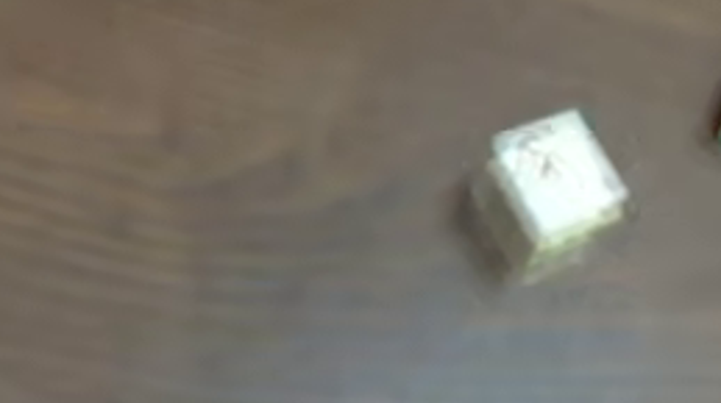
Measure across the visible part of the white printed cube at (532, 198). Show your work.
Actual size ≈ 4.2 cm
Endpoints: (481, 229), (603, 156)
Size in pixels = √((603 − 481)² + (229 − 156)²) = 142 px
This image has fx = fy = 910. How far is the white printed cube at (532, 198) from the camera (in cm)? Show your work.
Distance from the camera = focal length × actual size / size in pixels = 910 × 4.2 / 142 = 26.9 cm
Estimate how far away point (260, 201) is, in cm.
26.0
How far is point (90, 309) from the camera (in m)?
0.236
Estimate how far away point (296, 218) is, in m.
0.261
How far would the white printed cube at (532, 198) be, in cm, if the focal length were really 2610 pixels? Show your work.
Distance from the camera = focal length × actual size / size in pixels = 2610 × 4.2 / 142 = 77.2 cm
